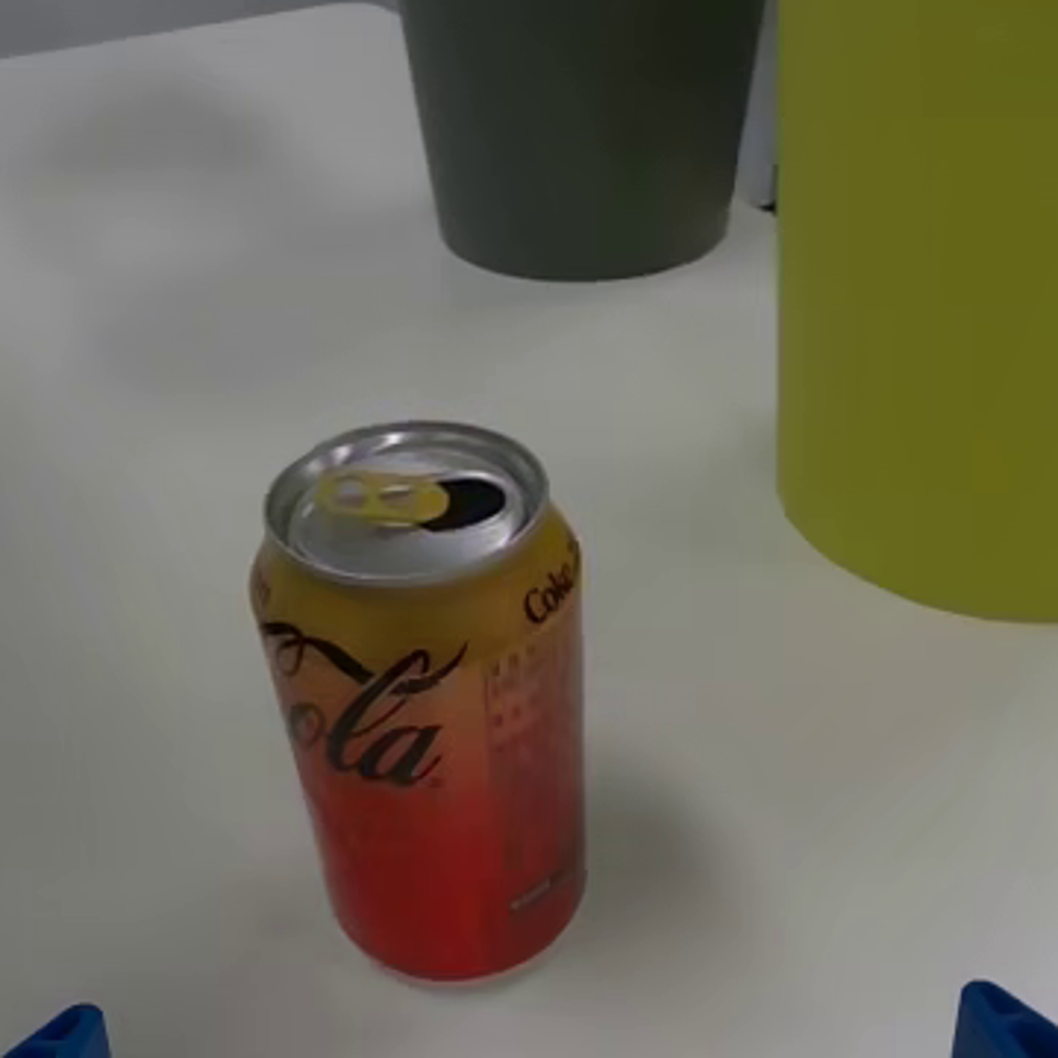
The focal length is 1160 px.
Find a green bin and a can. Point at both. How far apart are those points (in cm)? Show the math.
Green bin: pixel (1018, 183), depth: about 28.9 cm
Can: pixel (430, 742), depth: about 22.5 cm
Offset across the image: about 19.8 cm
Depth offset = 28.9 - 22.5 = 6.4 cm
Distance = sqrt(offset across the image^2 + depth offset^2) = sqrt(19.8^2 + 6.4^2) = 20.8 cm
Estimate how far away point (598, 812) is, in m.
0.329
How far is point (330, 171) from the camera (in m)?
0.748
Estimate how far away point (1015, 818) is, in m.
0.320
